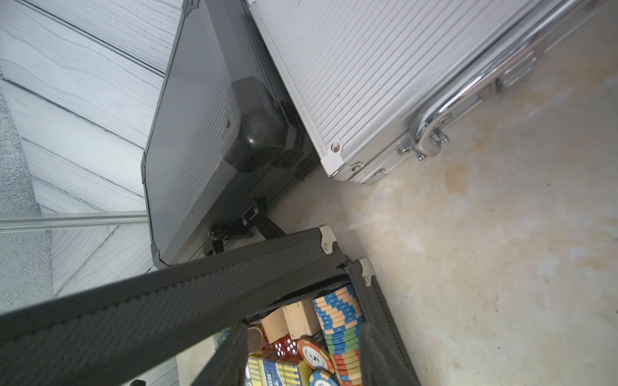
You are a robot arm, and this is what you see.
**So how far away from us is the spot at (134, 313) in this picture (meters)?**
0.086 meters

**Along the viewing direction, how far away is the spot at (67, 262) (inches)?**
23.6 inches

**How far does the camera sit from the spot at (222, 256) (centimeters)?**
11.6 centimeters

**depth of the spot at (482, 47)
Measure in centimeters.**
9.5 centimeters

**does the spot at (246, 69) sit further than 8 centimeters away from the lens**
yes

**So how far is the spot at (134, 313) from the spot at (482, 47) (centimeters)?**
18.0 centimeters

